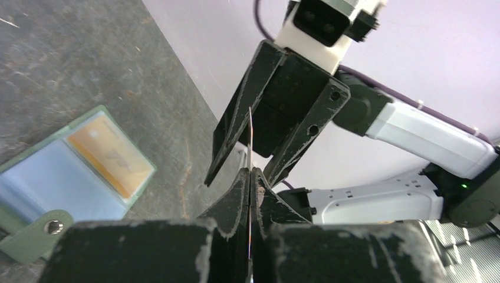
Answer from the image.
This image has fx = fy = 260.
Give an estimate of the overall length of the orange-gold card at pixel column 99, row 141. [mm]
88 mm

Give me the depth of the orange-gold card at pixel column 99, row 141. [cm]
27.1 cm

